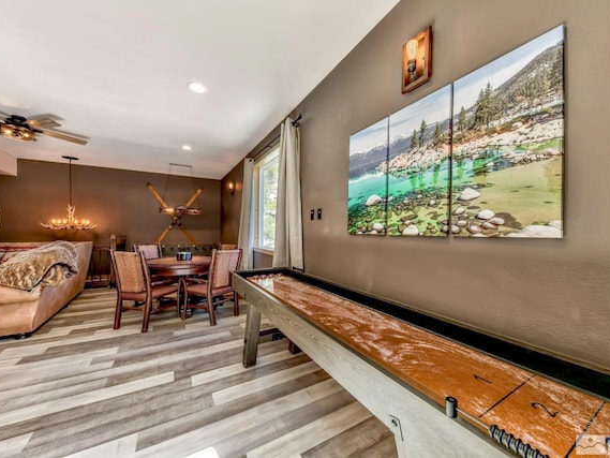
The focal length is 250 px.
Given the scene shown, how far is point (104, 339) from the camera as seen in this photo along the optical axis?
2.76 metres

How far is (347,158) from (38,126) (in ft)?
13.3

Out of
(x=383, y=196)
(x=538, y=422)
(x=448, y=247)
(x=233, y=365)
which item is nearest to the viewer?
(x=538, y=422)

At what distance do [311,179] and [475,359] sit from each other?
215 centimetres

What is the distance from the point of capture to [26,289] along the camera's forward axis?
2.78m

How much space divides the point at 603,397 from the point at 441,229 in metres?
0.83

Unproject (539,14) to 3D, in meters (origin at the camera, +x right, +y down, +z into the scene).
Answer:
(1.01, -0.92, 1.02)

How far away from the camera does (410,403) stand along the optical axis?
2.36 feet

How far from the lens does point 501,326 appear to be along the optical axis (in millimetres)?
1115

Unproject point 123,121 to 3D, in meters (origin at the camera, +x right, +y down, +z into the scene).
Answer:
(-2.50, -1.49, 3.59)

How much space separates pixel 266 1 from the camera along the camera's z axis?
168 centimetres

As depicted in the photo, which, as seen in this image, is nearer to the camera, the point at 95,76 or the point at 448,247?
the point at 448,247

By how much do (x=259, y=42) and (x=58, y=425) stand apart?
9.68ft

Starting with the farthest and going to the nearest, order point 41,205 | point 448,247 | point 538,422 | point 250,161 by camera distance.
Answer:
point 41,205
point 250,161
point 448,247
point 538,422

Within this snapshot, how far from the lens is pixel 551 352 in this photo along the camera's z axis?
2.93 feet

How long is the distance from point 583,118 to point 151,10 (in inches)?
99.4

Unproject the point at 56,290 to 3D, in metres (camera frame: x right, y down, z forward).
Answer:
(-3.14, 0.78, 3.32)

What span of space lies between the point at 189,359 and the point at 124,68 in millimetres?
2756

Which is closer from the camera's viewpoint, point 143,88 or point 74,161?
point 143,88

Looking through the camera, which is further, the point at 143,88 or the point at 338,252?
the point at 143,88

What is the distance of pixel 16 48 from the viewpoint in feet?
7.18

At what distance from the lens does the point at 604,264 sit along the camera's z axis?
2.76 ft

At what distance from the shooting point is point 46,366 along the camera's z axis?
2.22 metres
